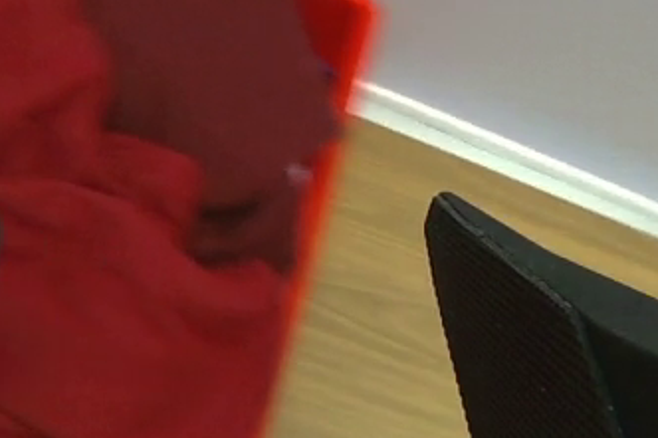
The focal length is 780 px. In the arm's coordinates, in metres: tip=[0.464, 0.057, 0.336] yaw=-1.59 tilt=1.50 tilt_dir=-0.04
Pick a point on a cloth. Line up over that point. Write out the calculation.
Cloth: at (125, 359)
Where the gripper would land: (104, 428)
Gap right in the image ≈ 0.005 m
Gap up in the image ≈ 0.024 m
Image right, in the arm's axes = (cos(yaw), sin(yaw)) = (cos(-1.59), sin(-1.59)) = (-0.019, -1.000)
Image up, in the arm's axes = (-sin(yaw), cos(yaw)) = (1.000, -0.019)
Move = gap right × image right + gap up × image up = 0.005 × (-0.019, -1.000) + 0.024 × (1.000, -0.019) = (0.024, -0.005) m
New position = tip + move = (0.464, 0.057) + (0.024, -0.005) = (0.488, 0.052) m
Distance to move = √(0.024² + (-0.005)²) = 0.025 m
Lined up before the move (within 0.02 m)? 0.025 ≥ 0.02, so no
